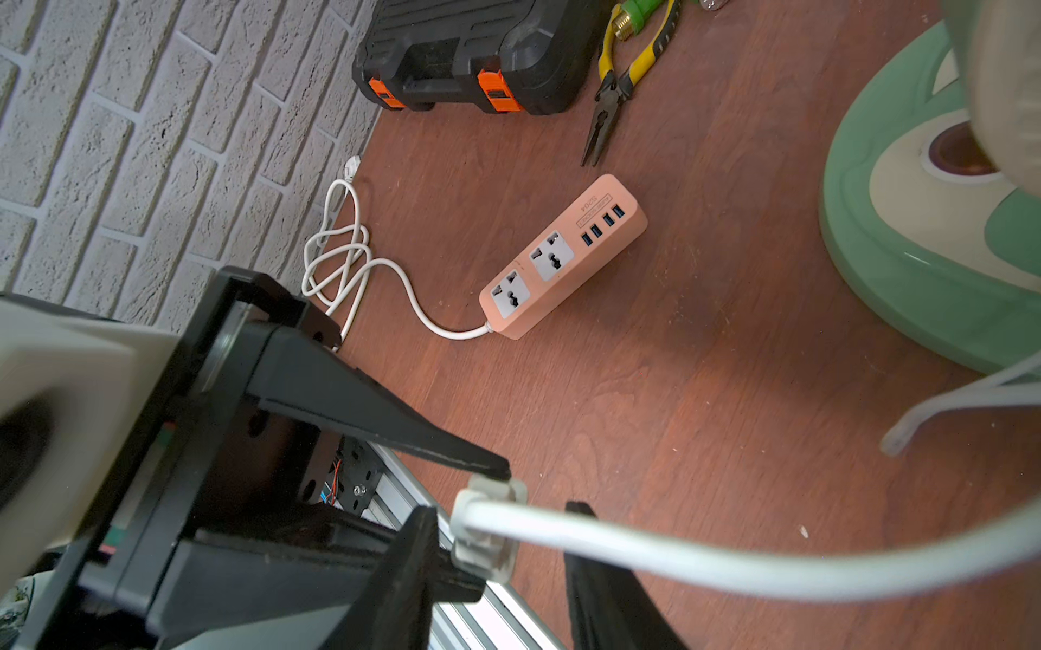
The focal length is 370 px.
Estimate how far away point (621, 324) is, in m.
0.305
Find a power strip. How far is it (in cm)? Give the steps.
Position in the image: (602, 222)
Edge pixels: (490, 326), (631, 195)
Span in the image = √((631 − 490)² + (326 − 195)²) = 192 px
Physical span ≈ 15.9 cm
Depth = focal length × physical span ÷ span in the image = 370 × 15.9 ÷ 192 = 30.6 cm
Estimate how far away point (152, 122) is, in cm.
45.3
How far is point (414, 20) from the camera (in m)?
0.450
